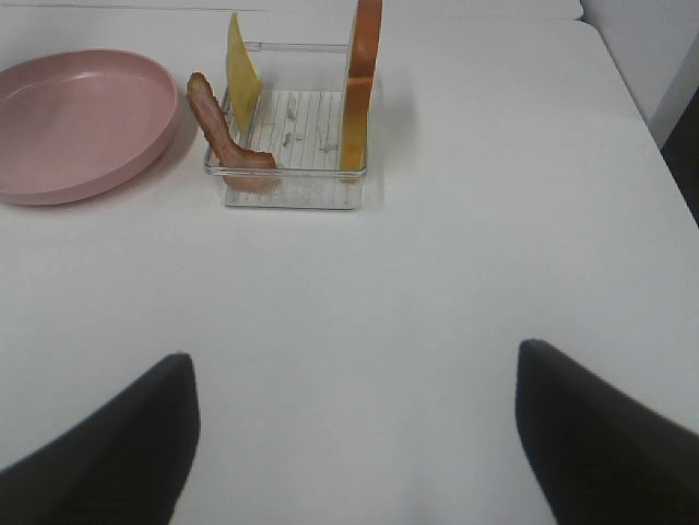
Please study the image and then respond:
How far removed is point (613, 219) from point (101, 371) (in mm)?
420

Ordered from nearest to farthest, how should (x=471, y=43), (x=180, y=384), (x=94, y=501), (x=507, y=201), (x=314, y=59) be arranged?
(x=94, y=501), (x=180, y=384), (x=507, y=201), (x=314, y=59), (x=471, y=43)

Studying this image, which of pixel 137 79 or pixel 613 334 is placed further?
pixel 137 79

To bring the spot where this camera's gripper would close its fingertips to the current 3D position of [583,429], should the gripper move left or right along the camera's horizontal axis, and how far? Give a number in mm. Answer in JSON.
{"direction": "right", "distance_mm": 39}

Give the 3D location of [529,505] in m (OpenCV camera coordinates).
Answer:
(0.106, 0.154, 0.324)

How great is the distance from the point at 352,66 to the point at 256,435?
0.898 ft

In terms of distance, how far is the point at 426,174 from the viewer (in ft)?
1.654

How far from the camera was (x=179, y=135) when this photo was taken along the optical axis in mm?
537

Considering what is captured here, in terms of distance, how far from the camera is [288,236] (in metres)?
0.456

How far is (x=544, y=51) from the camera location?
0.631 metres

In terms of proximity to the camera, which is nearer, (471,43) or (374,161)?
(374,161)

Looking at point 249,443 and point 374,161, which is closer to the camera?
point 249,443

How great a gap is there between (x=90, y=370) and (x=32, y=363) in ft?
0.136

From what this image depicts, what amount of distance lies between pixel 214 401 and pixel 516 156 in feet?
1.137

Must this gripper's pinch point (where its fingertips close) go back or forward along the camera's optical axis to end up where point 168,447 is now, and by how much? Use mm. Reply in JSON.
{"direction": "back", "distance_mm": 19}

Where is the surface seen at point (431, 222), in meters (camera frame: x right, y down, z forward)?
(0.071, -0.017, 0.466)

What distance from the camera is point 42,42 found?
634 millimetres

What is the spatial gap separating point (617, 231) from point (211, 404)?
351mm

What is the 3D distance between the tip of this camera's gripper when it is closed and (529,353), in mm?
38

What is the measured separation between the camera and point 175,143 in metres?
0.529

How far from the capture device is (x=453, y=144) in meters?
0.530

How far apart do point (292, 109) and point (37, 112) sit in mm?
251

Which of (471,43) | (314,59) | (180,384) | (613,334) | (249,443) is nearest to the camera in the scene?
(180,384)

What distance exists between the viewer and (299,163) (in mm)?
513

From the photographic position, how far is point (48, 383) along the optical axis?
1.222ft

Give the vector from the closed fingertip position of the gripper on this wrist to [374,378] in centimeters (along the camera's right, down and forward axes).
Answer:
(1.7, 6.2, 25.4)

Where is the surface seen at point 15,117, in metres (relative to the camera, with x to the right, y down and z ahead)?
(-0.327, -0.123, 0.541)
